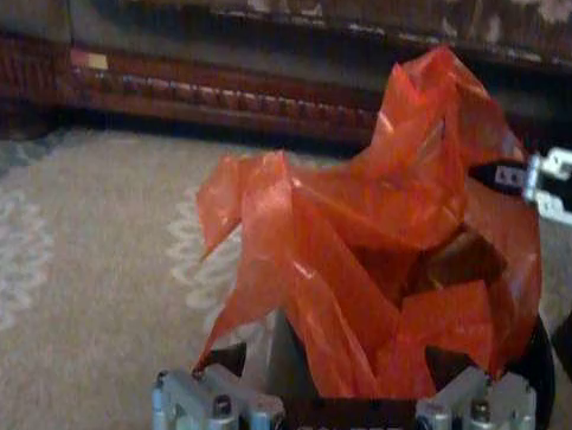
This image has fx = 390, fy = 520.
farther from camera: pixel (268, 27) or pixel (201, 127)?

pixel (201, 127)

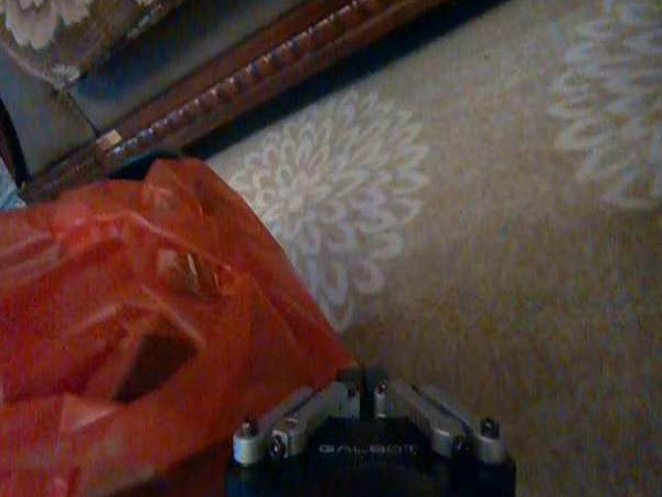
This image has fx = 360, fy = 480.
farther from camera: pixel (640, 128) or pixel (271, 171)?

pixel (271, 171)

